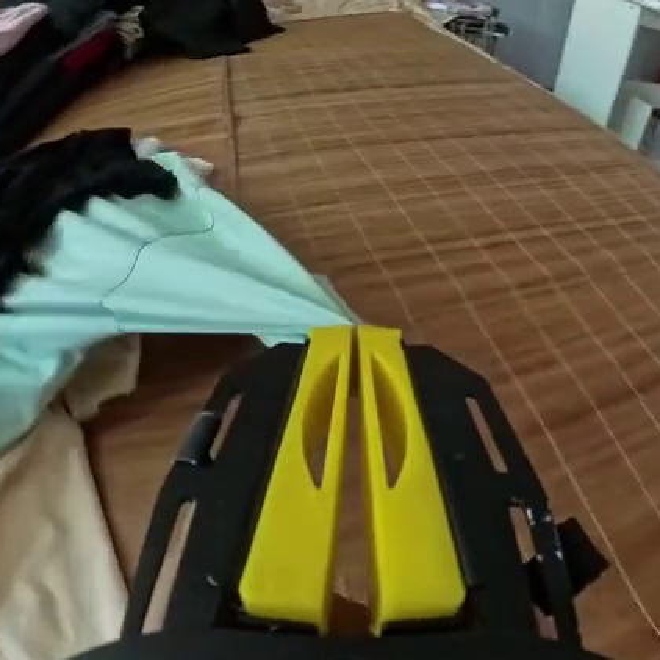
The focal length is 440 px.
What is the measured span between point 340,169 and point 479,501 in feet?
1.897

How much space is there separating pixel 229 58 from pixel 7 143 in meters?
0.589

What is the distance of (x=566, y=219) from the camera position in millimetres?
513

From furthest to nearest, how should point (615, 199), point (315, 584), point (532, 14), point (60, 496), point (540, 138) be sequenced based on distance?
point (532, 14)
point (540, 138)
point (615, 199)
point (60, 496)
point (315, 584)

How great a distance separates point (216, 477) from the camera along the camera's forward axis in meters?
0.078

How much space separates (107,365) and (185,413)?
0.263 ft

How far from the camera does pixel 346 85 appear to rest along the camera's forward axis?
0.838 meters

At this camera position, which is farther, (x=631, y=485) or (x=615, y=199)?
(x=615, y=199)

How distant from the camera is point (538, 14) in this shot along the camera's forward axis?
1.762 m

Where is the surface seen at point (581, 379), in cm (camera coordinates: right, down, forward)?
(22.4, 4.3, 35.5)

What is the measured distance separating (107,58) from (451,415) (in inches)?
53.33

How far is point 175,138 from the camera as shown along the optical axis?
2.229 ft

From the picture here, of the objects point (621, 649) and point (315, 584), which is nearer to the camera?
point (315, 584)

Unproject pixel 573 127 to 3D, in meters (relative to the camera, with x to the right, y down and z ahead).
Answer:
(0.459, -0.389, 0.715)

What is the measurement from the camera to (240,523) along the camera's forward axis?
71mm

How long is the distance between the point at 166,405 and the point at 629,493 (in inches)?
14.78

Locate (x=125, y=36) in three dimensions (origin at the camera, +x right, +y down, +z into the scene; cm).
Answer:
(-58.6, -83.4, 102.6)

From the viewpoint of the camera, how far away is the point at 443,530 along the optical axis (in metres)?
0.069

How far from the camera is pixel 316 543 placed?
68 mm

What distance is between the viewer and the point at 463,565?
0.209 feet

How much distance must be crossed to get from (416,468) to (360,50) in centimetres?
121.2

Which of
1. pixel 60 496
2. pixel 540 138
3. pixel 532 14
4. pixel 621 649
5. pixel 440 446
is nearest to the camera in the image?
pixel 440 446

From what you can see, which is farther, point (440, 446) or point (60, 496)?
point (60, 496)
